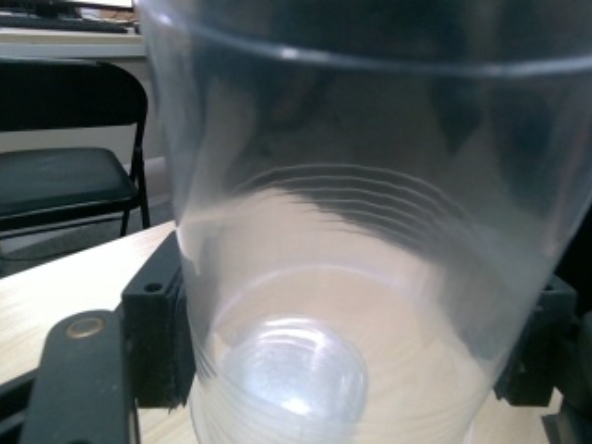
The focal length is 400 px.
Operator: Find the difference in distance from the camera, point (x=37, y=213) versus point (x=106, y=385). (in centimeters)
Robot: ~91.2 centimetres
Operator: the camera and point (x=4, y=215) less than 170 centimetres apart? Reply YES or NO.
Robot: YES
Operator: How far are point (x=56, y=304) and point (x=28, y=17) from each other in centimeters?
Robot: ~134.8 centimetres
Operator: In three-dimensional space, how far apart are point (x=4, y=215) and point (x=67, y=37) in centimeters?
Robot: ~63.0 centimetres
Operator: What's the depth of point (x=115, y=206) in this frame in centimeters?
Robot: ~108.8 centimetres
